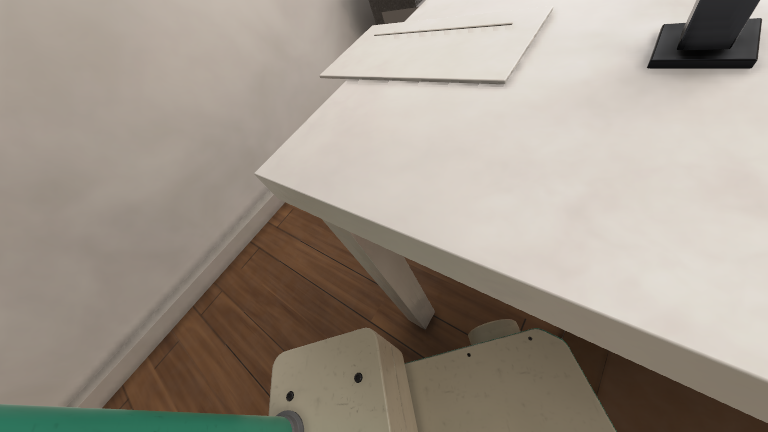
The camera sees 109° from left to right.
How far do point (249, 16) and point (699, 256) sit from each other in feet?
5.197

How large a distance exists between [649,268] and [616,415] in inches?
29.56

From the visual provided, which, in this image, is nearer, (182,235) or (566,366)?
(566,366)

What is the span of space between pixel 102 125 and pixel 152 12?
434 millimetres

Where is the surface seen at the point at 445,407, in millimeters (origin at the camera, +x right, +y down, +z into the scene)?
(136, 423, 613)

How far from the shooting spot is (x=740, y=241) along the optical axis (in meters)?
0.171

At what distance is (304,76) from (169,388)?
5.120ft

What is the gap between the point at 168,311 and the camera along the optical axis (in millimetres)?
1257

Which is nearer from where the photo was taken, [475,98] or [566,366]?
[475,98]

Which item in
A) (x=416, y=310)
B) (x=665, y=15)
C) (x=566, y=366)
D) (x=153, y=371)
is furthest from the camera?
(x=153, y=371)

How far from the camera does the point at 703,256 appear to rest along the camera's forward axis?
0.567 ft

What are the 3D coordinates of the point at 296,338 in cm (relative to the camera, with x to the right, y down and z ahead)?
(-33.6, 47.0, 106.5)

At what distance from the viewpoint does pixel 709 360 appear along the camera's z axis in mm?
147

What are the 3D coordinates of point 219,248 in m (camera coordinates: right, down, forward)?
(-0.819, 0.162, 1.382)

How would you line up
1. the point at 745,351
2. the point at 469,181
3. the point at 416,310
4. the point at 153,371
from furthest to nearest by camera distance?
1. the point at 153,371
2. the point at 416,310
3. the point at 469,181
4. the point at 745,351

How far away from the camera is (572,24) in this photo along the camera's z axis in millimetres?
361

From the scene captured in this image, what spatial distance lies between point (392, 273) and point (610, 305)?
47.5 centimetres

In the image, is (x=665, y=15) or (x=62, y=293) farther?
(x=62, y=293)

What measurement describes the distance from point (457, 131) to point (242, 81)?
1.311 meters

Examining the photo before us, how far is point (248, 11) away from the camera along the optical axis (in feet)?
3.957

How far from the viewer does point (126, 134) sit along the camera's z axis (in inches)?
40.09

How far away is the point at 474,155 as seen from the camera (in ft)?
0.930

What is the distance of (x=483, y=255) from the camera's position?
21.9 cm
